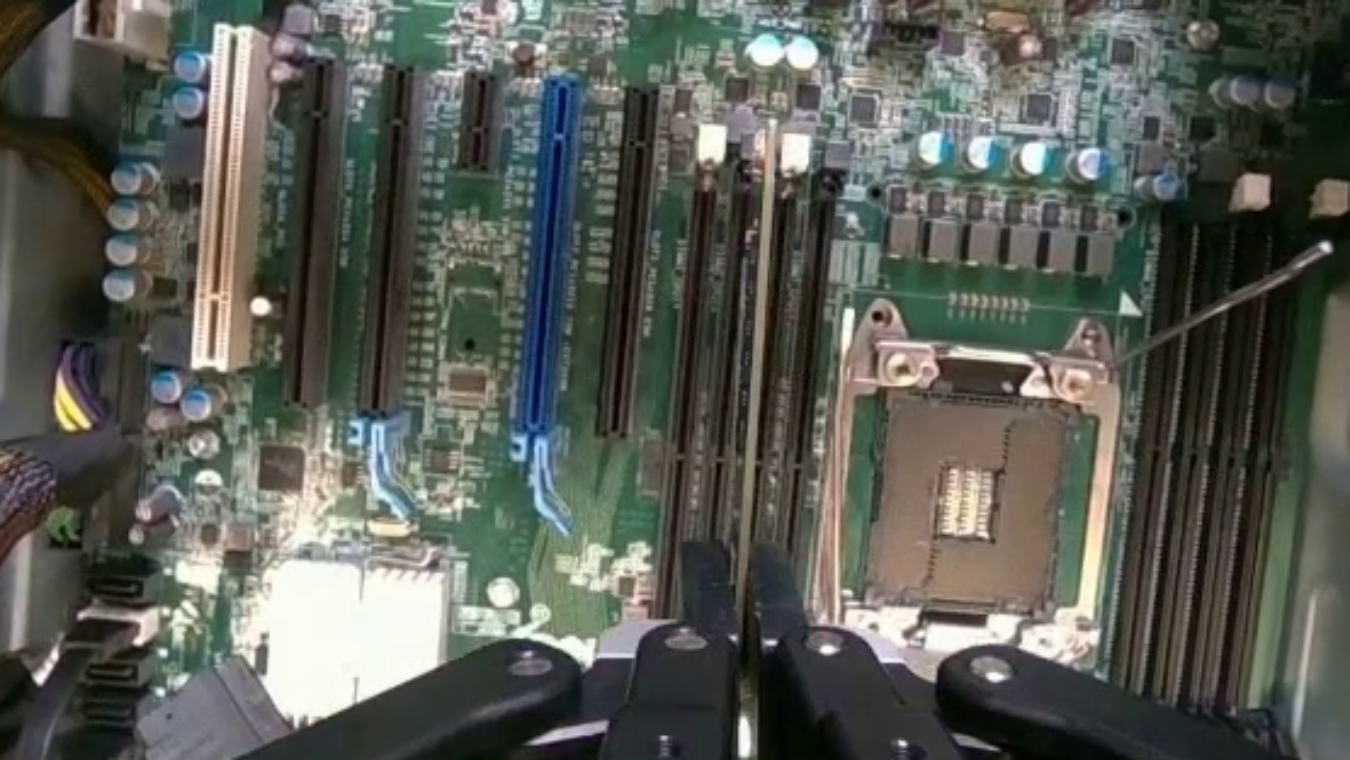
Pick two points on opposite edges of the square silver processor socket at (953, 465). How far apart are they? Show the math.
Actual size ≈ 7.7 cm
Endpoints: (828, 454), (1111, 481)
Apparent size = √((1111 - 828)² + (481 - 454)²) = 284 px
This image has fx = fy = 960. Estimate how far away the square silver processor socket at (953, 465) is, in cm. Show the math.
Depth = focal length × actual size / apparent size = 960 × 7.7 / 284 = 26.0 cm
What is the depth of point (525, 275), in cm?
24.9
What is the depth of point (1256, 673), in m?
0.257
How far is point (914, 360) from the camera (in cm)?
24.6
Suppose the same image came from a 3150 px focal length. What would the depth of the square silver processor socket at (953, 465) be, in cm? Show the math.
Depth = focal length × actual size / apparent size = 3150 × 7.7 / 284 = 85.4 cm
